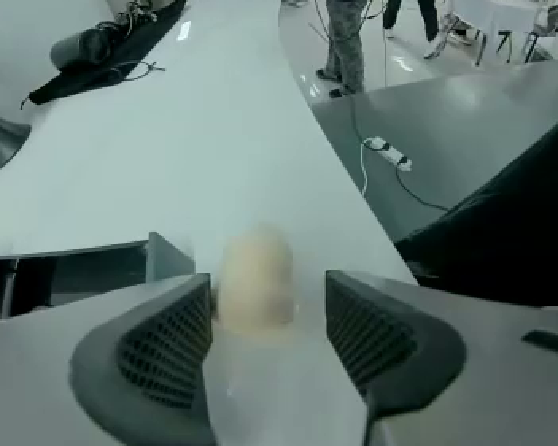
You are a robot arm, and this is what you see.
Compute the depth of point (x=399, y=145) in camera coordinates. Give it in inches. Its depth is about 42.5 inches.
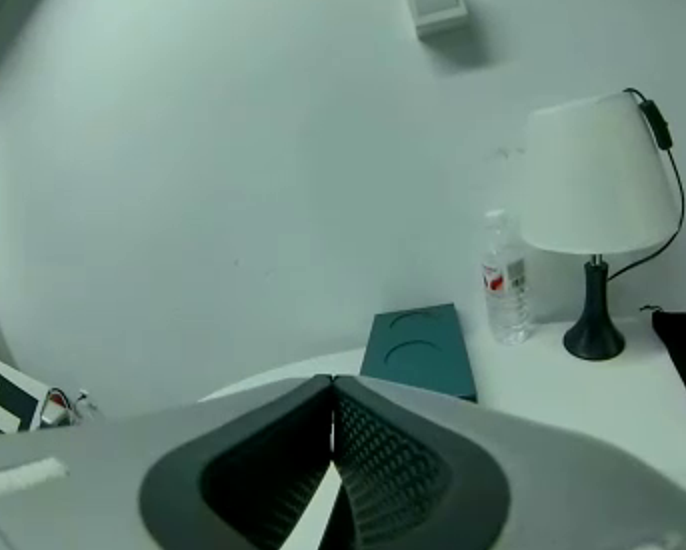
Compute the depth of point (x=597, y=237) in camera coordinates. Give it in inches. Its depth is about 10.8 inches.
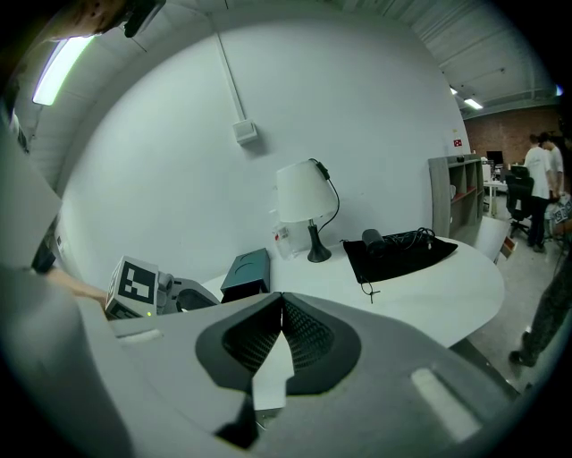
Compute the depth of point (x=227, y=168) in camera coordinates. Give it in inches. Its depth is about 21.1 inches.
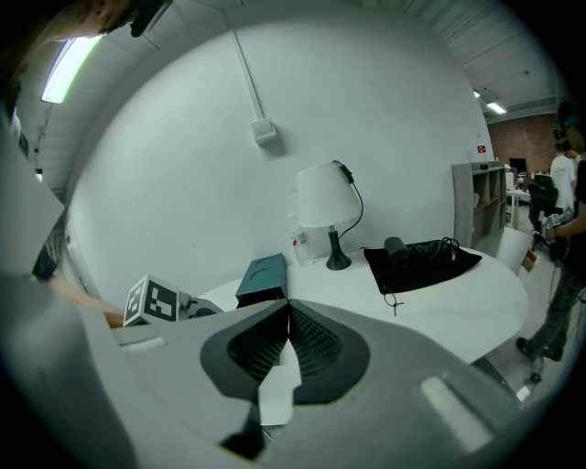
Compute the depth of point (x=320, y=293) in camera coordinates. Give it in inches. Its depth is about 15.8 inches.
